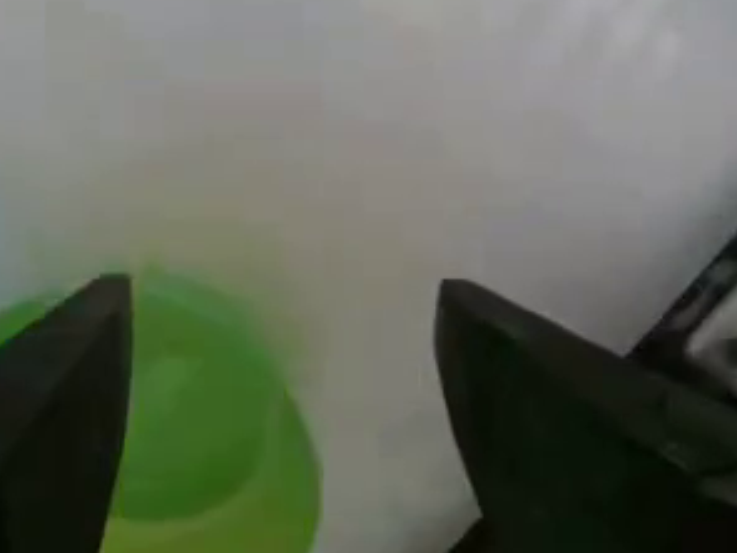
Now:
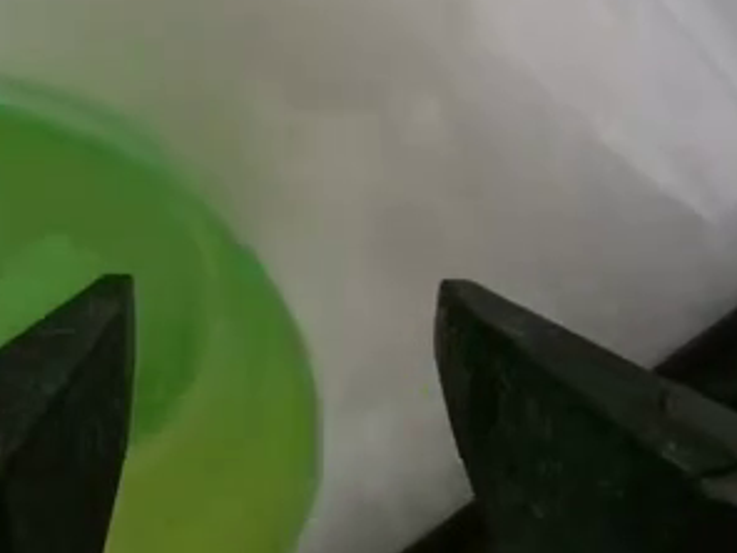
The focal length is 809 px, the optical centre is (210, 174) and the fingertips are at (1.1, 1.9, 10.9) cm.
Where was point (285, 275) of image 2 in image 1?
[318, 418]
